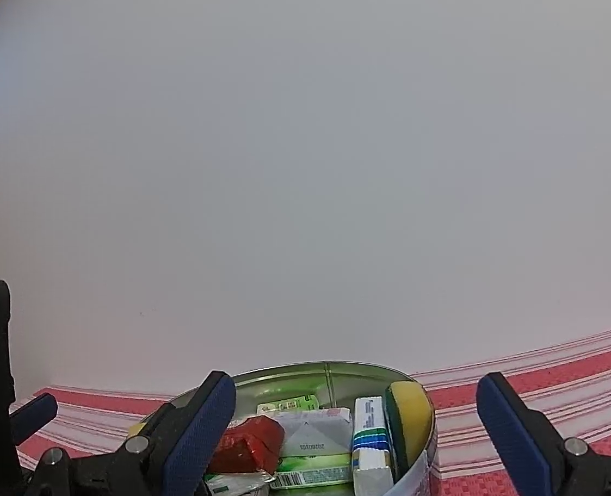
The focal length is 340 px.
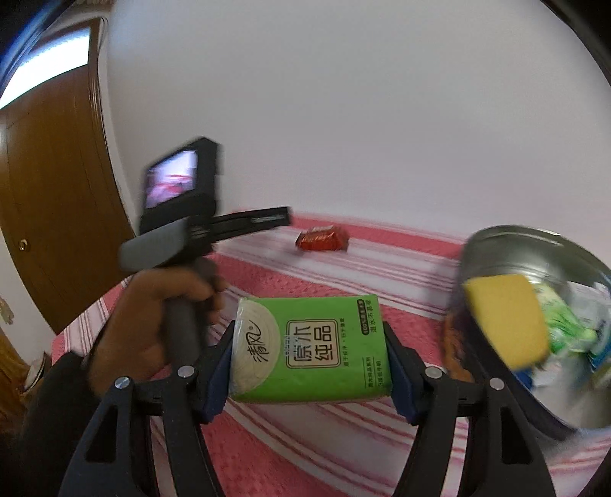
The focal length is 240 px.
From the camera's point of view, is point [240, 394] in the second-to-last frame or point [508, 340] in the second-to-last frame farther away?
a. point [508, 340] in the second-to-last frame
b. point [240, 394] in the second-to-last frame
a
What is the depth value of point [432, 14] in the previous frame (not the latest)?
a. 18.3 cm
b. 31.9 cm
b
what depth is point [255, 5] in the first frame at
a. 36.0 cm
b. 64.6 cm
a
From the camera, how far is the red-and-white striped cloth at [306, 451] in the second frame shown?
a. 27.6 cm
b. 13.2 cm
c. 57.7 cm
b
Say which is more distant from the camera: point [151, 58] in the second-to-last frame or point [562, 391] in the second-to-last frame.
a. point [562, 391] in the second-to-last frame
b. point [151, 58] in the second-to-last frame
b
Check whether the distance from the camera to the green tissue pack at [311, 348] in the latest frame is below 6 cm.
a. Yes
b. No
b
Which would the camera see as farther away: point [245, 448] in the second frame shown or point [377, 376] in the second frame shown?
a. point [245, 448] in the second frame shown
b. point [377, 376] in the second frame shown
a
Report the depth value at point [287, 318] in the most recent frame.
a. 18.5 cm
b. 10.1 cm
b
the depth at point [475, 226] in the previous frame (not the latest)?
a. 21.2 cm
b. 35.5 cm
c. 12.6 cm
b
